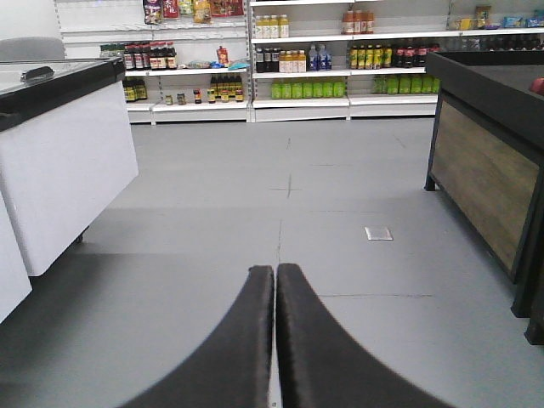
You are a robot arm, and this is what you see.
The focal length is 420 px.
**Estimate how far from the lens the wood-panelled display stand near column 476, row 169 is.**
1.77 meters

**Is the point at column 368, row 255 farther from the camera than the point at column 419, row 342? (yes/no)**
yes

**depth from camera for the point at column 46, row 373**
1.32 meters

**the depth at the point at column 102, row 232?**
2.13 meters

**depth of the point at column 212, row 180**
2.69 meters

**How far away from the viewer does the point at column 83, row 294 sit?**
1.67 meters

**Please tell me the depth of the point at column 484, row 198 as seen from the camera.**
1.70 meters

